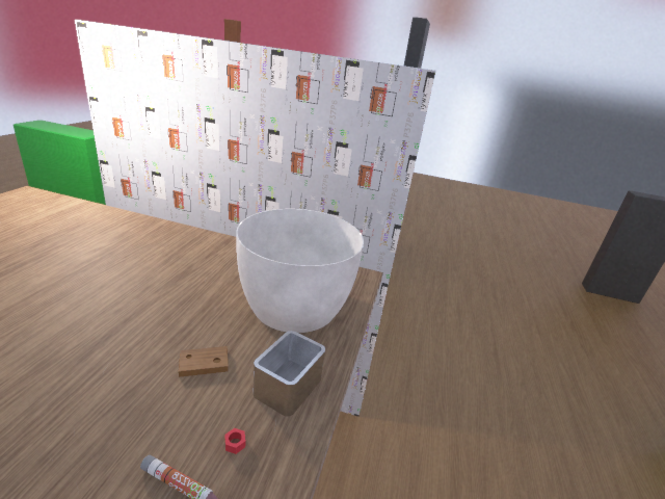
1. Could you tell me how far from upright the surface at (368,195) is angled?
0°.
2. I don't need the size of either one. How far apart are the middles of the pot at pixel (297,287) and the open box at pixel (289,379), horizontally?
214 millimetres.
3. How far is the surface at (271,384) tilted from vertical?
0°.
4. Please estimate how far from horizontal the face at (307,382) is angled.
90°.
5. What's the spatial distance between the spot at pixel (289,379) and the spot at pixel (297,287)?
149 millimetres.
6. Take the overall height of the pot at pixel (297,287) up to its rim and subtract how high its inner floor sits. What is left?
164 millimetres.
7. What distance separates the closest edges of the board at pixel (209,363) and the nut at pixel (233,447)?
117 millimetres.
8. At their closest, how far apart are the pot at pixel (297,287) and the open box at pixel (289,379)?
46 millimetres.
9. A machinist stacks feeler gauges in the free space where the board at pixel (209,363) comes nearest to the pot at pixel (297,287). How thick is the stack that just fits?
84 millimetres.
